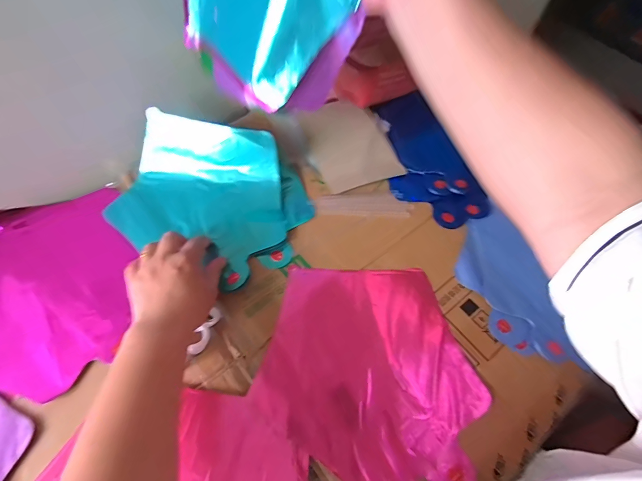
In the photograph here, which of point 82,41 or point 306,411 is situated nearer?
point 306,411

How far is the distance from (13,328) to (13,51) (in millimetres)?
482

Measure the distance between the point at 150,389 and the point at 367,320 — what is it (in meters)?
0.218

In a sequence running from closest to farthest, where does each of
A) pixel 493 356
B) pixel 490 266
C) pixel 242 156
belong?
pixel 493 356
pixel 490 266
pixel 242 156

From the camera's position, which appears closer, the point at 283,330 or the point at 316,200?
the point at 283,330

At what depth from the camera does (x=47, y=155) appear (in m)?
0.552

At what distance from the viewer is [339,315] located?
0.359m

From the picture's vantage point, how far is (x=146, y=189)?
0.447 m

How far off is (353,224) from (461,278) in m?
0.150

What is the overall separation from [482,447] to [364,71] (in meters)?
0.496

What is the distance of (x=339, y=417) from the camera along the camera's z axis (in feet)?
1.044

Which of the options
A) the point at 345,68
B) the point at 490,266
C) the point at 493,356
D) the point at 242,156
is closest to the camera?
the point at 493,356

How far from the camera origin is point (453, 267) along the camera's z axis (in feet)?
1.325

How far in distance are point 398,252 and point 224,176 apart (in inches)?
10.20

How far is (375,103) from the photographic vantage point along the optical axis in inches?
20.62

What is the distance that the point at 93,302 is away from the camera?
365 mm

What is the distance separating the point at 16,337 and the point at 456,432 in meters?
0.475

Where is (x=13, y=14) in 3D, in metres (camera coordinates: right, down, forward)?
(-0.502, -0.367, 0.539)

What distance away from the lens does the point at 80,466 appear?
18.5cm

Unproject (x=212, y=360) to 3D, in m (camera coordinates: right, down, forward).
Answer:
(-0.116, 0.129, 0.338)

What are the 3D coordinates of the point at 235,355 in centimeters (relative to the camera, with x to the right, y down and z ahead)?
(-9.2, 12.4, 34.1)

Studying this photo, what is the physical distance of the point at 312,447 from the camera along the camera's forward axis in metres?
0.302
